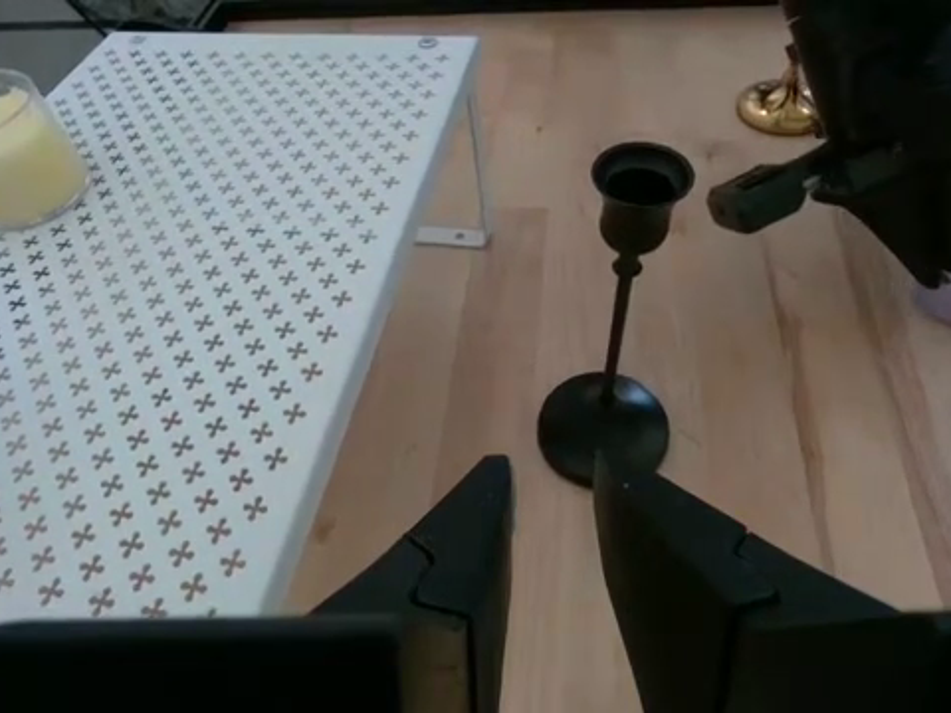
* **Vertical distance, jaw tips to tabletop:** 206mm.
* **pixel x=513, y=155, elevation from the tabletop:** 0mm.
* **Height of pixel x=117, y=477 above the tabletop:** 139mm.
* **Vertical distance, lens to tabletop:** 306mm.
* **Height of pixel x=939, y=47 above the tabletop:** 154mm.
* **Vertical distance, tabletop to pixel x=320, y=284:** 138mm.
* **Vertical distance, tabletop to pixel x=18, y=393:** 139mm.
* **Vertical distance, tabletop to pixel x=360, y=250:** 138mm.
